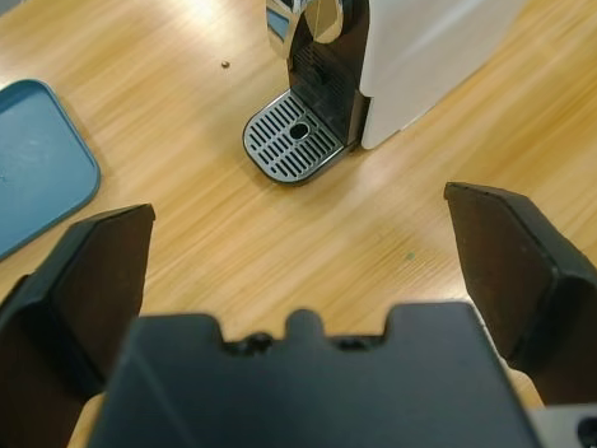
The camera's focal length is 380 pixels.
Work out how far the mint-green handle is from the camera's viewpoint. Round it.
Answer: I don't see the mint-green handle anywhere in the frame.
